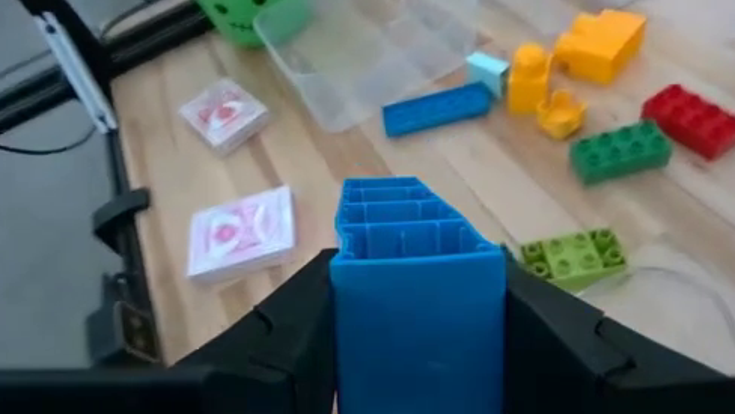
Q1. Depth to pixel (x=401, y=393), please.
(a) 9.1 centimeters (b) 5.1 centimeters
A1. a

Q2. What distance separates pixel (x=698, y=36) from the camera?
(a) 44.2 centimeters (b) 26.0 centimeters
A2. a

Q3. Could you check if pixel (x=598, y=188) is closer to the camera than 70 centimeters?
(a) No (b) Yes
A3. b

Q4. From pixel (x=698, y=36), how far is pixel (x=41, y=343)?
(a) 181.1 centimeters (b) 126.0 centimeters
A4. a

